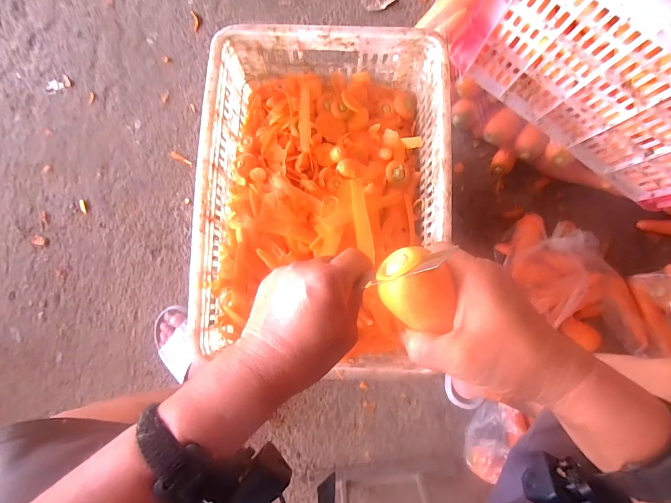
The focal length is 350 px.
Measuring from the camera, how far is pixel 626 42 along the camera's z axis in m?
0.455

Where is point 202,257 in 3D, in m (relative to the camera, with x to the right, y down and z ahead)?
(-0.192, 0.008, 0.498)

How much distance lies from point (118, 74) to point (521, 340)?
1030 millimetres

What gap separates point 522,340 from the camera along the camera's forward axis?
22.8cm

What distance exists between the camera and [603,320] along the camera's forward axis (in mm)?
705

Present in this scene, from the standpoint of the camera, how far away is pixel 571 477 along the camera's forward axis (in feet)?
0.837

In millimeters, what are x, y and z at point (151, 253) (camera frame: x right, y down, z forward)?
(-442, 6, 832)

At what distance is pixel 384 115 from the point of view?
0.643m

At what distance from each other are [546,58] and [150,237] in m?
0.867

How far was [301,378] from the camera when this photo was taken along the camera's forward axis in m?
0.246

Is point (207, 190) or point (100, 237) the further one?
point (100, 237)

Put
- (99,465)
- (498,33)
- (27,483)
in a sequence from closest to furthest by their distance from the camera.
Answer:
(99,465) → (27,483) → (498,33)

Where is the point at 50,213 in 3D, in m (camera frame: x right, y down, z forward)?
(-0.727, -0.096, 0.884)

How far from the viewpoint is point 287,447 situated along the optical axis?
2.502 ft

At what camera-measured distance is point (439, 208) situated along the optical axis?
1.659 feet

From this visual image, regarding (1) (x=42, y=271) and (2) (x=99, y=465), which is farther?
(1) (x=42, y=271)

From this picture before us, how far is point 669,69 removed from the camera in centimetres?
45.0

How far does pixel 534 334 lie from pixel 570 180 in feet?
2.080

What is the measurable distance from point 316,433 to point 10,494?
58.3 cm

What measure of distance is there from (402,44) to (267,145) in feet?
0.892

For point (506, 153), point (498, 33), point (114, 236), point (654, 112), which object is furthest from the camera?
point (114, 236)

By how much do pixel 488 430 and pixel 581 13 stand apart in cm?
72.3
